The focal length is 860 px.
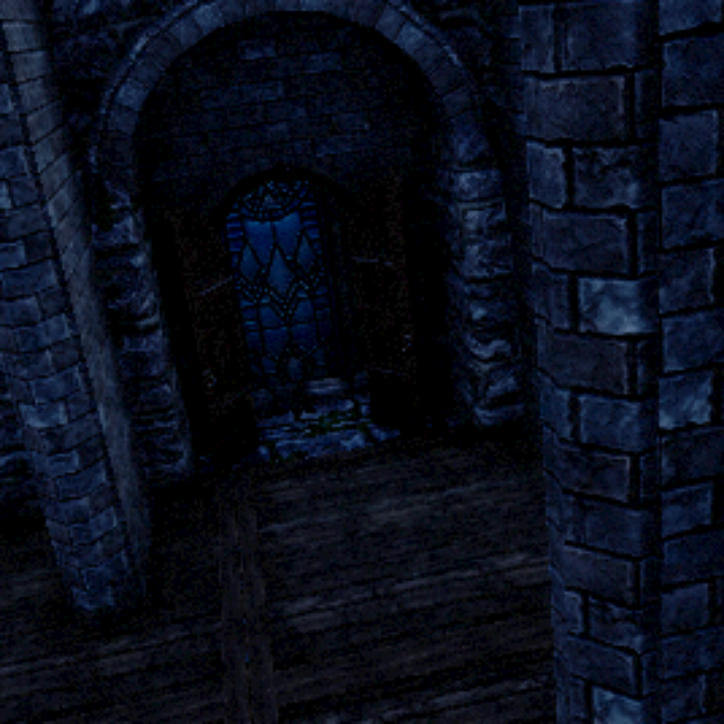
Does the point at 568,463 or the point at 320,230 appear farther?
the point at 320,230

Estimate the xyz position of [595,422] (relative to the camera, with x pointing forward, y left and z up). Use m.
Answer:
(2.66, -0.71, -0.18)

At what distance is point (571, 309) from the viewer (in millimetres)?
2558

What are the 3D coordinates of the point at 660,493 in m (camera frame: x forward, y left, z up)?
(2.67, -0.91, -0.39)

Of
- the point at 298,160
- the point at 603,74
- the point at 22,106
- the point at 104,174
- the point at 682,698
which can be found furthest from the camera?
the point at 298,160

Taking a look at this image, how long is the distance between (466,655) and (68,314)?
11.5 feet

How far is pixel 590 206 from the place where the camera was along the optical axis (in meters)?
2.40

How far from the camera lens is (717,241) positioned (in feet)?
7.86

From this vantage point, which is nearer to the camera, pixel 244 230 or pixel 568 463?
pixel 568 463

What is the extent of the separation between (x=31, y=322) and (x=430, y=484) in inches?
149

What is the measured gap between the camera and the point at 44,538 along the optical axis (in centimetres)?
777

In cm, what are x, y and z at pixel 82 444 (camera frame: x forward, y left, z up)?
(607, 196, -56)

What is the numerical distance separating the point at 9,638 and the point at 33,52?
4276mm

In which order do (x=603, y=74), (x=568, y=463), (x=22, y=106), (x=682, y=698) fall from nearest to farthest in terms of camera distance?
(x=603, y=74) → (x=568, y=463) → (x=682, y=698) → (x=22, y=106)

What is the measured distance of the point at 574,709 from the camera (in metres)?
3.17

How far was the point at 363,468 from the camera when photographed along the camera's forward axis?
8238 mm

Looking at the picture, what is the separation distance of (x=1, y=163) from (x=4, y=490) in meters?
3.74

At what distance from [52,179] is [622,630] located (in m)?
4.76

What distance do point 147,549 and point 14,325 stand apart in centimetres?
250

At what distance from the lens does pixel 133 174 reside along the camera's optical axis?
290 inches

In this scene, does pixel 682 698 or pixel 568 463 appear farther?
pixel 682 698

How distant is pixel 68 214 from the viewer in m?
6.28

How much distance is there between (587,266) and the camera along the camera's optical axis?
97.4 inches
